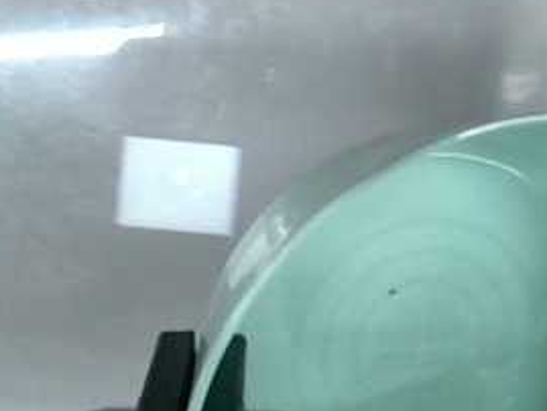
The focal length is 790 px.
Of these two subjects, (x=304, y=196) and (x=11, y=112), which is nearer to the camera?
(x=304, y=196)

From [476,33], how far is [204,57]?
108 mm

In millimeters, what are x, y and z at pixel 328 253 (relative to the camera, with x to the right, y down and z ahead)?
(12, 10, 184)

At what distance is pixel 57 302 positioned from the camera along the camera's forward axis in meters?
0.317

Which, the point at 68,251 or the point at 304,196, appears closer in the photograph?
the point at 304,196

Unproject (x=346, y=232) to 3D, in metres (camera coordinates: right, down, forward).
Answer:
(0.017, 0.006, 0.183)

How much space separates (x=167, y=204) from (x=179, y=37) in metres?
0.066

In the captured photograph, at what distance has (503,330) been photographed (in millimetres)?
197

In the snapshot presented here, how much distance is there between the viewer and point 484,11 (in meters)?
0.307

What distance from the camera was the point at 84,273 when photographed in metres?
0.316

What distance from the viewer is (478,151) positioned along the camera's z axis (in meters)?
0.179

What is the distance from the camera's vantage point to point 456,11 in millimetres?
306

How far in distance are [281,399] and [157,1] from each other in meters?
0.170

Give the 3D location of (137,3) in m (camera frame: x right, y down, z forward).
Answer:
(-0.053, -0.078, 0.297)

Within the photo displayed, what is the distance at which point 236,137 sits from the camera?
310 millimetres

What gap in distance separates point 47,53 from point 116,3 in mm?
33

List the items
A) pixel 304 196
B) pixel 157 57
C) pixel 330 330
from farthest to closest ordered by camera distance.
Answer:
1. pixel 157 57
2. pixel 330 330
3. pixel 304 196

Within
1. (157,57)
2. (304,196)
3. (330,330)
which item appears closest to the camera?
(304,196)

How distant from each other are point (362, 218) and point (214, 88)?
139mm

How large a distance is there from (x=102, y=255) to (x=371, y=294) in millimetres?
155

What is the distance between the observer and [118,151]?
307 mm

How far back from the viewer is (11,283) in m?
0.315
